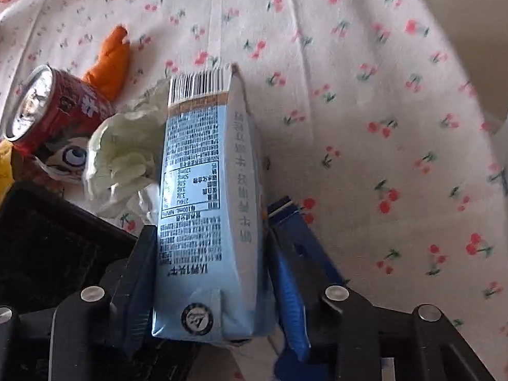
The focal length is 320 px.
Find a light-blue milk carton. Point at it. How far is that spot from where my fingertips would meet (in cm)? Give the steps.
Where the fingertips would meet: pixel (217, 241), depth ≈ 12.9 cm
Light-blue milk carton: pixel (214, 294), depth ≈ 9.2 cm
Ahead = object depth − fingertip depth = 9.2 − 12.9 = -3.7 cm
Right of the fingertips ≈ -0.1 cm
Down from the fingertips ≈ 0.7 cm
Total distance = √(ahead² + right² + down²) = √((-3.7)² + (-0.1)² + 0.7²) = 3.8 cm
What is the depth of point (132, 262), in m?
0.093
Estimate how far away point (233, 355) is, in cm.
14.6
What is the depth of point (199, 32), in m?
0.230
